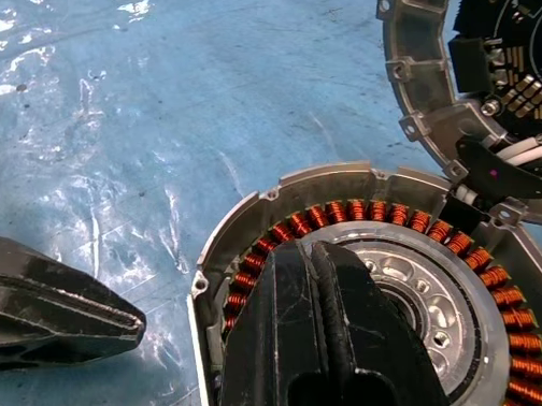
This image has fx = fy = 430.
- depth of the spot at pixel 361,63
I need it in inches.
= 8.9
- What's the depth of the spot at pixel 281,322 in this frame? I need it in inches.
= 2.6
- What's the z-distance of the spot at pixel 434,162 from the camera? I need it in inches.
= 7.0
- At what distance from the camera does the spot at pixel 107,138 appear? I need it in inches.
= 7.3
